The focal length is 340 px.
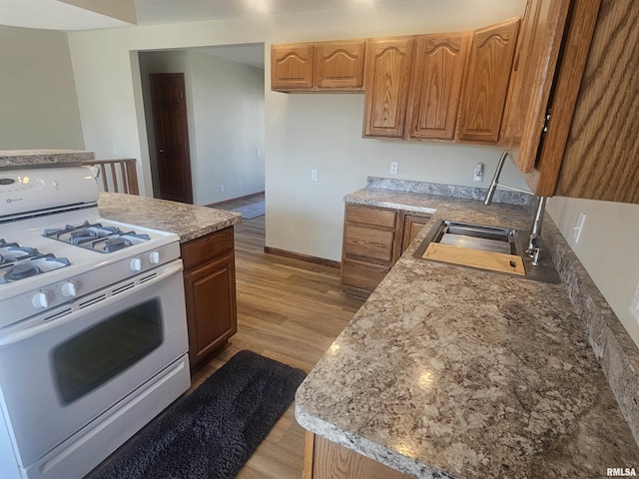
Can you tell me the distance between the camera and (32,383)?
3.82 feet

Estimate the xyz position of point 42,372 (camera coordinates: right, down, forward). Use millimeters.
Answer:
(-962, 463, 1188)

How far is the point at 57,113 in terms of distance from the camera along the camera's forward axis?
4.68m

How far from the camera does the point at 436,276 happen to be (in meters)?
1.32

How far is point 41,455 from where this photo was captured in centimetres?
125

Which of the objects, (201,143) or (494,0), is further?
(201,143)

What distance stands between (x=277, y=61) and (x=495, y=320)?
300cm

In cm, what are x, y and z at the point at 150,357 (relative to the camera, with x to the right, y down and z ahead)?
(-80, 56, 162)

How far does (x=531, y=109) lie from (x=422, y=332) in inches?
23.7

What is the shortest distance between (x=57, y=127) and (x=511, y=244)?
5686 mm

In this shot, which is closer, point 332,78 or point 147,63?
point 332,78

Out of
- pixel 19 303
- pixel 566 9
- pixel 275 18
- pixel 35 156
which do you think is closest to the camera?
pixel 566 9

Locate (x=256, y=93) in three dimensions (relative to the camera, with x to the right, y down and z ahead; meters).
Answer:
(-1.26, -2.91, 6.80)

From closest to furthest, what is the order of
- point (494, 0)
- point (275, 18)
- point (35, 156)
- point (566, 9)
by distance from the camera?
1. point (566, 9)
2. point (35, 156)
3. point (494, 0)
4. point (275, 18)

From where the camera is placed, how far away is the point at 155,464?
154 cm

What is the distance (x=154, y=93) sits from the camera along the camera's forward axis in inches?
232

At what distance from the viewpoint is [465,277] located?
1.32 metres

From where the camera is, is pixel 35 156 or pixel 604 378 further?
pixel 35 156

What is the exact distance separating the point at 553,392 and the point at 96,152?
585cm

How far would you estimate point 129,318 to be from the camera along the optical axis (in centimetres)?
149

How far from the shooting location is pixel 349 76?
2.89 metres

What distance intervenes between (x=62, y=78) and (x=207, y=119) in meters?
1.96

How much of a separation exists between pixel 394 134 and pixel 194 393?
239 cm
